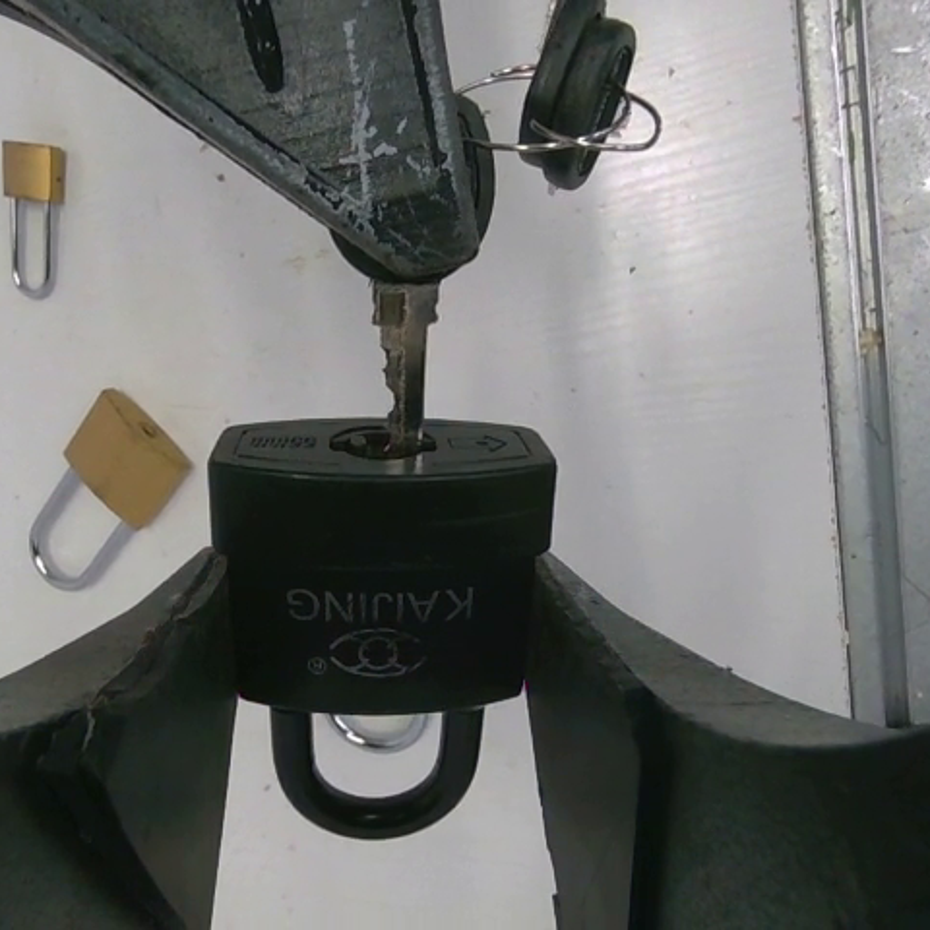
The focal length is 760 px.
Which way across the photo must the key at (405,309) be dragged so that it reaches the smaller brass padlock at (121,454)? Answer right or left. left
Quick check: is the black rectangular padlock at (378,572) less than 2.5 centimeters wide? nope
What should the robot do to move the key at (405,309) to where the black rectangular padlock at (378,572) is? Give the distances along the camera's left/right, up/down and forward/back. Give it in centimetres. left: 0.4 centimeters, down: 4.2 centimeters and forward: 0.2 centimeters
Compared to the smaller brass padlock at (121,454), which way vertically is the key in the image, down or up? up
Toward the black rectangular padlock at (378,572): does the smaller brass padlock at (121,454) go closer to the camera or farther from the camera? closer
